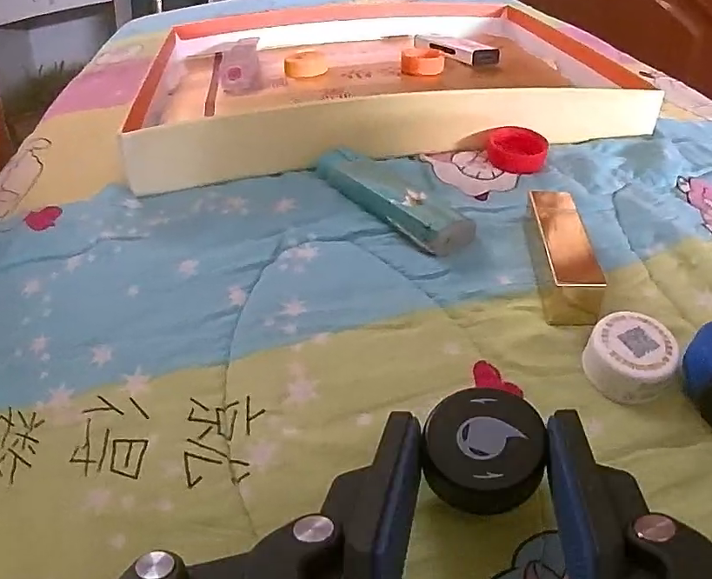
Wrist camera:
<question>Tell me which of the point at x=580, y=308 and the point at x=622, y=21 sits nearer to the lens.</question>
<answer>point at x=580, y=308</answer>
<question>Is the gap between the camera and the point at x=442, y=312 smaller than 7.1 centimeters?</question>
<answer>No</answer>
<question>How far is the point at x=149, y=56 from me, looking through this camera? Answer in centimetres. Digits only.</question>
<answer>44</answer>
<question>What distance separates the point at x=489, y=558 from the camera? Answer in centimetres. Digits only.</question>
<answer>11</answer>
